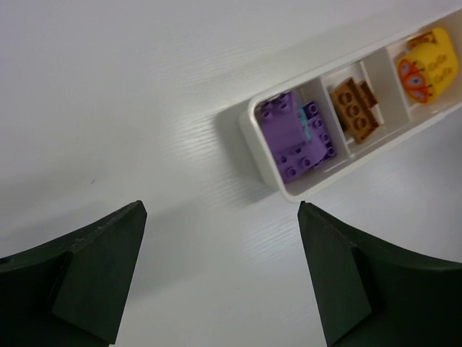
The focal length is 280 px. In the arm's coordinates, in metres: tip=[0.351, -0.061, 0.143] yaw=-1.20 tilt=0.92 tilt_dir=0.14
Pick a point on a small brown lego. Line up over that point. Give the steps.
Small brown lego: pixel (354, 99)
Where the gripper would land: (188, 195)
Gap right in the picture ≈ 0.173 m
Gap up in the picture ≈ 0.098 m
Picture right, in the arm's axes = (cos(yaw), sin(yaw)) = (cos(-1.20), sin(-1.20)) = (0.362, -0.932)
Picture up, in the arm's axes = (-sin(yaw), cos(yaw)) = (0.932, 0.362)
Move = gap right × picture right + gap up × picture up = 0.173 × (0.362, -0.932) + 0.098 × (0.932, 0.362) = (0.154, -0.126) m
New position = tip + move = (0.351, -0.061) + (0.154, -0.126) = (0.505, -0.187) m
Distance to move = √(0.154² + (-0.126)²) = 0.199 m
Already lined up (within 0.02 m)? 0.199 ≥ 0.02, so no
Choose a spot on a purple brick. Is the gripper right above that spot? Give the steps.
Purple brick: pixel (296, 155)
Where the gripper would land: (188, 195)
Gap right in the picture ≈ 0.097 m
Gap up in the picture ≈ 0.037 m
Picture right, in the arm's axes = (cos(yaw), sin(yaw)) = (cos(-1.20), sin(-1.20)) = (0.362, -0.932)
Picture up, in the arm's axes = (-sin(yaw), cos(yaw)) = (0.932, 0.362)
Move = gap right × picture right + gap up × picture up = 0.097 × (0.362, -0.932) + 0.037 × (0.932, 0.362) = (0.070, -0.077) m
New position = tip + move = (0.351, -0.061) + (0.070, -0.077) = (0.421, -0.138) m
Distance to move = √(0.070² + (-0.077)²) = 0.104 m
Lined up (within 0.02 m)? 0.104 ≥ 0.02, so no
